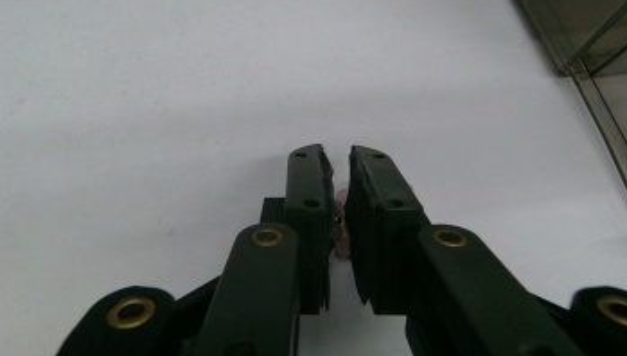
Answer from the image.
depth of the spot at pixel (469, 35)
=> 14.4 centimeters or so.
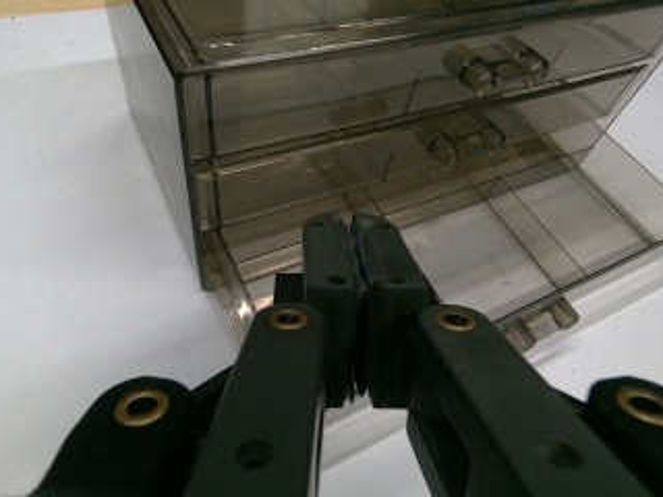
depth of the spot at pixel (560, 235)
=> 24.0 centimeters or so.
